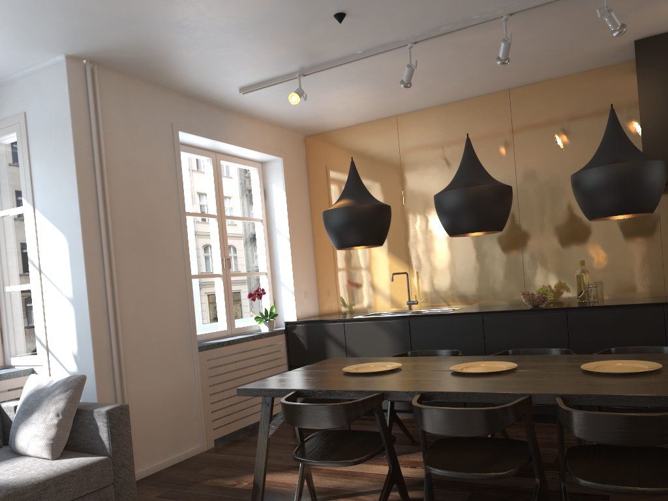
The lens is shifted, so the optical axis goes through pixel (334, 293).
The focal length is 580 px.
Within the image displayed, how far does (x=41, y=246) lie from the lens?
386cm

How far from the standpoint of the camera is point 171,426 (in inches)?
166

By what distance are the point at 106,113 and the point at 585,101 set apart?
375 centimetres

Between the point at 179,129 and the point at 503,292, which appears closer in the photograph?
the point at 179,129

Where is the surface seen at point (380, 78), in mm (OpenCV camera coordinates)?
(367, -1695, 4543)

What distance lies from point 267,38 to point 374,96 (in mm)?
1534

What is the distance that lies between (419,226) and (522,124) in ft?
4.19

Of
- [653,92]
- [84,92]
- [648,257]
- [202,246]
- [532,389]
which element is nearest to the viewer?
[532,389]

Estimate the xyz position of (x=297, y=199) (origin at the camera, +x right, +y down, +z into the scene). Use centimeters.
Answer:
(-38, -96, 591)

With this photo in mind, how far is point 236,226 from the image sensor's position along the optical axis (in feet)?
169

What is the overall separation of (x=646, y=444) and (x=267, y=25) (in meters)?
2.98

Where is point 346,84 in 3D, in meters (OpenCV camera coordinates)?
(0.10, -1.67, 4.61)

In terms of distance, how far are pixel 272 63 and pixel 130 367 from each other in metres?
2.33

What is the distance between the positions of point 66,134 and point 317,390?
91.5 inches

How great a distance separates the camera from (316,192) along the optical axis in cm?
609

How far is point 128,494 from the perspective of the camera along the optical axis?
313 centimetres

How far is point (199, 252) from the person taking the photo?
1931 inches

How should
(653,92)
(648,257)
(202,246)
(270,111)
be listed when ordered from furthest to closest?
(202,246) > (270,111) > (648,257) > (653,92)

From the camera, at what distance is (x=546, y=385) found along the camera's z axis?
2.58m

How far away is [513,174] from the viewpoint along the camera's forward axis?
5102 mm

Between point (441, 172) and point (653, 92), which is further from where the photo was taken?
point (441, 172)

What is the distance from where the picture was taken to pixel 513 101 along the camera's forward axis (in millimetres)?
5063

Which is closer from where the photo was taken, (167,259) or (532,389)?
(532,389)
